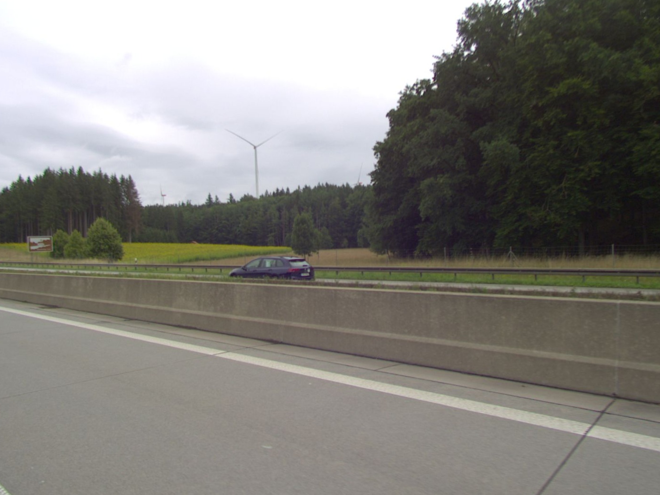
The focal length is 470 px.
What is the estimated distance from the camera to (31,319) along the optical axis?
11.5 metres

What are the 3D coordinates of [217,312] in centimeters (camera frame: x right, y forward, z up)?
(-226, 938, -127)

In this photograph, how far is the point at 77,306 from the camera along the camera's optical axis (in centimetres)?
1353

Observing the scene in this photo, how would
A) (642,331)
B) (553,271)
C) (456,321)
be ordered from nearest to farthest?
1. (642,331)
2. (456,321)
3. (553,271)

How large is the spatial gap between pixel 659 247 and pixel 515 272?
31232 mm

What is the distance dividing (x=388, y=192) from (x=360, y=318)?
61925mm

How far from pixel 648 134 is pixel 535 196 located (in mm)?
9769

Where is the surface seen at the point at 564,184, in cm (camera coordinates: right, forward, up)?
(2034, 4208, 529)

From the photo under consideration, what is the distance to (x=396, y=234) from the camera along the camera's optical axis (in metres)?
74.3

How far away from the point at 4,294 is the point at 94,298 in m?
7.81

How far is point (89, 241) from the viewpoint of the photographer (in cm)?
7544

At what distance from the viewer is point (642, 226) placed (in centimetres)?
5211

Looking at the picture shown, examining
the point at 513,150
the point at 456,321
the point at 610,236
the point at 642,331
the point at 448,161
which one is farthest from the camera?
the point at 610,236

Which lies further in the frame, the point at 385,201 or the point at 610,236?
the point at 385,201

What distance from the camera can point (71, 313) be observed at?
1311cm

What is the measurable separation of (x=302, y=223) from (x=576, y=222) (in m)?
42.6

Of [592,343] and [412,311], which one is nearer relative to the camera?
[592,343]

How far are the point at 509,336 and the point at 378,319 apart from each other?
6.12 feet

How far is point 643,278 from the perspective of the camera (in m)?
22.6

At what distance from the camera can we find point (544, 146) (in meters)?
41.5

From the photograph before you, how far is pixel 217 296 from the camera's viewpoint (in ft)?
30.9

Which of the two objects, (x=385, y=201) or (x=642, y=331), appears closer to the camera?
(x=642, y=331)

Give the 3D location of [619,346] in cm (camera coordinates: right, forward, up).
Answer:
(303, 510, -101)
